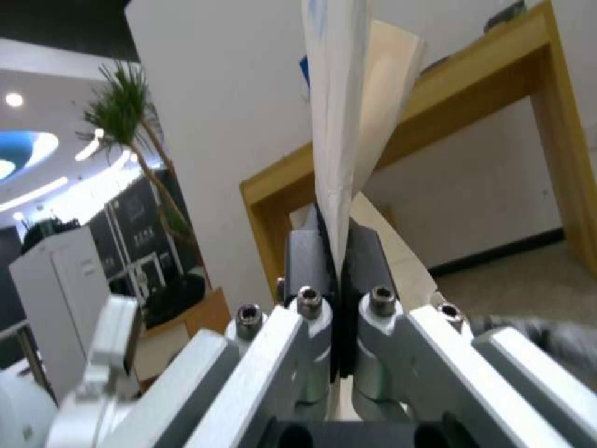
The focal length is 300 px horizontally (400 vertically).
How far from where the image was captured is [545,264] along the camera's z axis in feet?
4.295

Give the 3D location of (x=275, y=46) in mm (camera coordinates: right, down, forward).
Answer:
(-142, -804, 1818)

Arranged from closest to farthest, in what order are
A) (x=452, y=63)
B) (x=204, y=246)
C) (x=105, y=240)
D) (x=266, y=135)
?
(x=452, y=63), (x=266, y=135), (x=204, y=246), (x=105, y=240)

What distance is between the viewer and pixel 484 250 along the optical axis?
1.540 m

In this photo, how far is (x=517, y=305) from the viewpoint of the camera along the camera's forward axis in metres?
1.180

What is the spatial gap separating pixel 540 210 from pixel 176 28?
2295 mm

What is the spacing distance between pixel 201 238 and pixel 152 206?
28.63 inches

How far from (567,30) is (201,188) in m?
2.121

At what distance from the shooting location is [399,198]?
1663 millimetres

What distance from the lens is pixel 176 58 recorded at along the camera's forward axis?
6.948 feet

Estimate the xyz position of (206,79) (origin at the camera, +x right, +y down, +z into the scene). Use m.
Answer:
(-0.629, -0.736, 2.051)

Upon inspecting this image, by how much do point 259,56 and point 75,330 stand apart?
1.678 m

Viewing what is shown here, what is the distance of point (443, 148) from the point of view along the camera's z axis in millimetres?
1535

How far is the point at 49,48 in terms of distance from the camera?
3.506 metres

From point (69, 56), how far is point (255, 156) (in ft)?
10.646

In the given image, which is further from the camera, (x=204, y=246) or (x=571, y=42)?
(x=204, y=246)

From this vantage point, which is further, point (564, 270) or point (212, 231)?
point (212, 231)

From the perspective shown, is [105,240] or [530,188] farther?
[105,240]

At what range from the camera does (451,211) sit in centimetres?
157.2

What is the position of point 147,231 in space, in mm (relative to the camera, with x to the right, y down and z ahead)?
(-1395, 46, 2765)

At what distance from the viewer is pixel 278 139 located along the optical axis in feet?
6.303

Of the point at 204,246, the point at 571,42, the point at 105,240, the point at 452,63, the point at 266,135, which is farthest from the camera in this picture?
the point at 105,240

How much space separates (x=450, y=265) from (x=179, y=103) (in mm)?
1944
